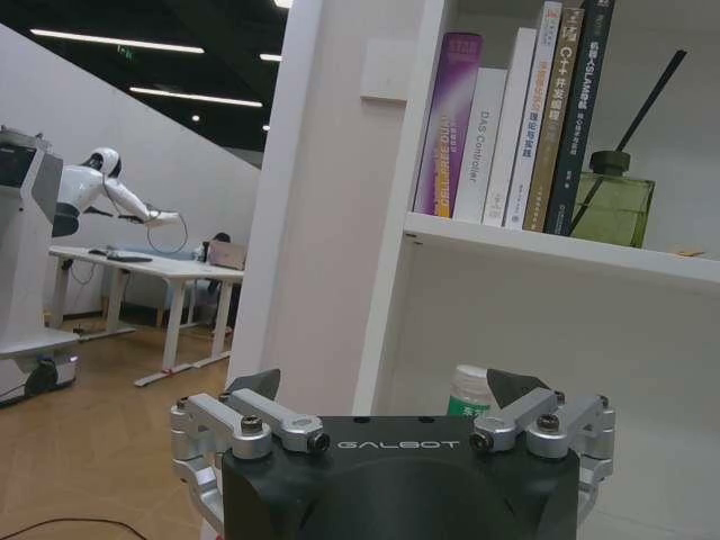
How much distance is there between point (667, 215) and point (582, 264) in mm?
247

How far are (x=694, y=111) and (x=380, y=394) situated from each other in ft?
1.842

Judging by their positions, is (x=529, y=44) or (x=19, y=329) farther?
(x=19, y=329)

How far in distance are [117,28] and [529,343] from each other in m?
7.217

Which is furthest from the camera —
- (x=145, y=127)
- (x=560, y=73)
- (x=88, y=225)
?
(x=145, y=127)

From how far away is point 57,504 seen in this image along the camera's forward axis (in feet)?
5.045

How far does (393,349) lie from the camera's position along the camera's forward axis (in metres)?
0.594

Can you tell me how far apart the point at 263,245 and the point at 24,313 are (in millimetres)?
2124

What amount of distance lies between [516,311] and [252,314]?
1.316 feet

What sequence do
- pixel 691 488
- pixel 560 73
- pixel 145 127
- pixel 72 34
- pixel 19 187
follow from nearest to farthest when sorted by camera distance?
1. pixel 560 73
2. pixel 691 488
3. pixel 19 187
4. pixel 145 127
5. pixel 72 34

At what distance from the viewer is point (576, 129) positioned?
17.41 inches

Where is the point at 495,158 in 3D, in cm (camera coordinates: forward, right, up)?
(45.7, 14.0, 12.1)

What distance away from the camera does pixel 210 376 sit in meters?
3.102

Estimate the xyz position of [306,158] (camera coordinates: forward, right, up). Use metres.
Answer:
(0.694, -0.084, 0.183)

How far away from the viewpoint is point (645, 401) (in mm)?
607

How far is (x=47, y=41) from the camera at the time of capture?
6200 mm

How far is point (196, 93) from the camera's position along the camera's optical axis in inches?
241.35

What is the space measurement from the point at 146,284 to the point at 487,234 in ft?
14.291

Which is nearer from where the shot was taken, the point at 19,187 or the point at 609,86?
the point at 609,86

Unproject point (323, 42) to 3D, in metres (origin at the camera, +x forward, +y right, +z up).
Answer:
(0.687, -0.057, 0.362)

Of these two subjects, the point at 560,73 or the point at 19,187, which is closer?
the point at 560,73

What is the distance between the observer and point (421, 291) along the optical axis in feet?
2.153

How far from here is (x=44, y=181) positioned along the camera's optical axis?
7.038ft
